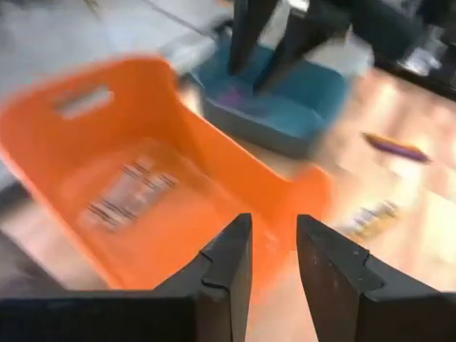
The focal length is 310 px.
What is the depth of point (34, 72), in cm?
175.1
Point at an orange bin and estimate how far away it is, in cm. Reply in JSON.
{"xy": [144, 180], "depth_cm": 37.3}
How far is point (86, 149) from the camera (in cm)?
35.4
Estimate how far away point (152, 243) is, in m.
0.325
